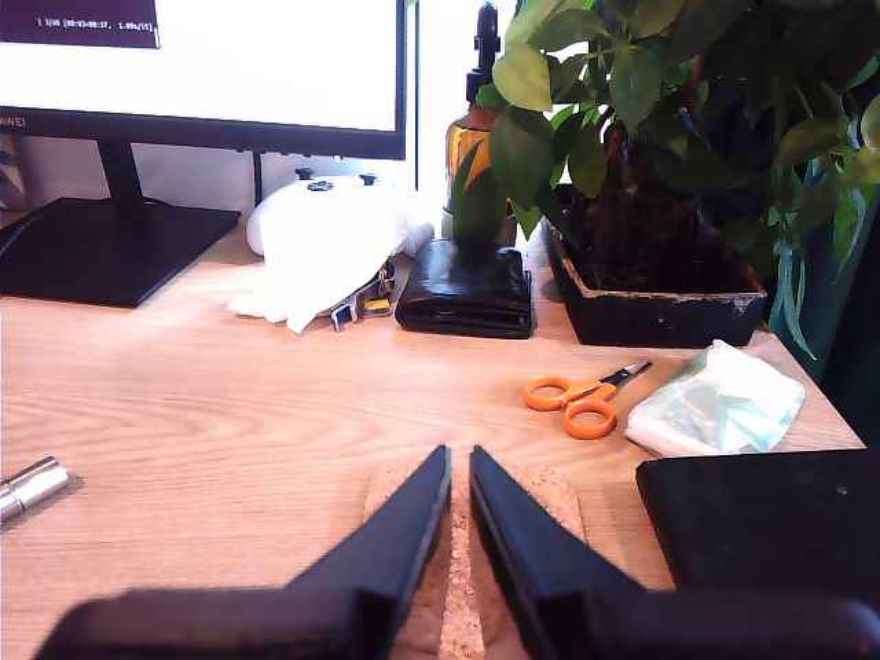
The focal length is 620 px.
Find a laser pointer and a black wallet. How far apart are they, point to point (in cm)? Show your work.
Laser pointer: pixel (29, 488), depth ≈ 28.2 cm
Black wallet: pixel (465, 290), depth ≈ 42.4 cm
Difference across the image ≈ 22.2 cm
Depth difference = 42.4 - 28.2 = 14.2 cm
Distance = √(difference across the image² + depth difference²) = √(22.2² + 14.2²) = 26.4 cm
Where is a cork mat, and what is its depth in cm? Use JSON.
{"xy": [550, 497], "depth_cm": 29.5}
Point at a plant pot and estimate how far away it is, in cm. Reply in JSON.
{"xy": [655, 304], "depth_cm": 39.6}
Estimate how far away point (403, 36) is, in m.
0.371
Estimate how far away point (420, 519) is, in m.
0.097
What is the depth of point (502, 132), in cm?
39.0
